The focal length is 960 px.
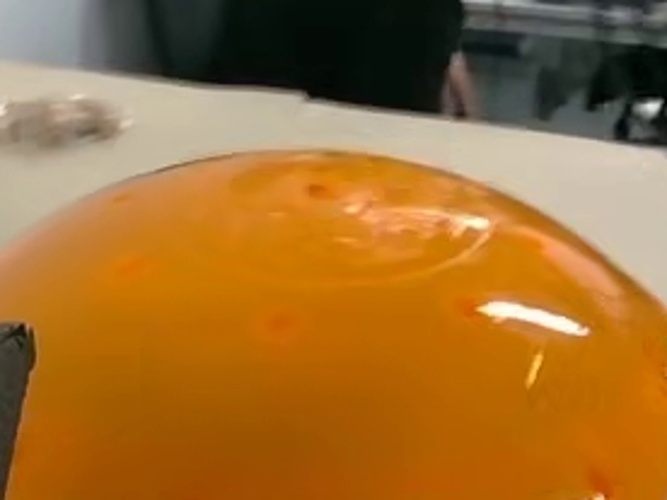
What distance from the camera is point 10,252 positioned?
161 millimetres

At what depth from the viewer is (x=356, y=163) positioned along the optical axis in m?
0.18

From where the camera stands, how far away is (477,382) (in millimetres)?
123

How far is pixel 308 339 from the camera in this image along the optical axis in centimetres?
12.6

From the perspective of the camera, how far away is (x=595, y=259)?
0.546 feet

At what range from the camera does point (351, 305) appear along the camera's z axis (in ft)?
0.43

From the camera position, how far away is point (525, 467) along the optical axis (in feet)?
0.39

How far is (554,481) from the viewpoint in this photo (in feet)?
0.39
